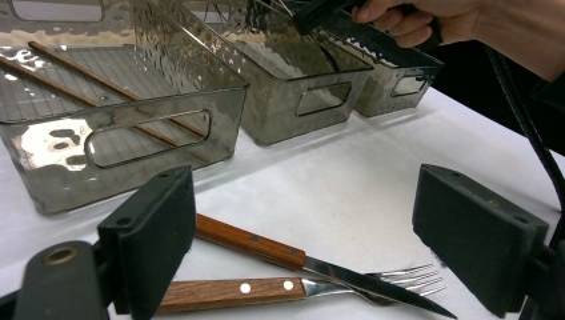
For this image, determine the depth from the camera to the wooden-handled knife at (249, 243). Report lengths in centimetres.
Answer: That's 19.6 cm.
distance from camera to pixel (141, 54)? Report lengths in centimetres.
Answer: Somewhere near 37.8 cm.
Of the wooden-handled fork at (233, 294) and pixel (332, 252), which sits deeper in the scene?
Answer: Pixel (332, 252) is the farther one.
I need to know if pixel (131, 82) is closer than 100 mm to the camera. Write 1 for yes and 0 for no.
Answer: 0
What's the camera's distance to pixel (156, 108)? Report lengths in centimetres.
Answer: That's 18.5 cm.
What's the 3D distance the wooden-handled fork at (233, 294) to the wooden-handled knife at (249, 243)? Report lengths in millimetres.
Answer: Best guess: 36 mm.
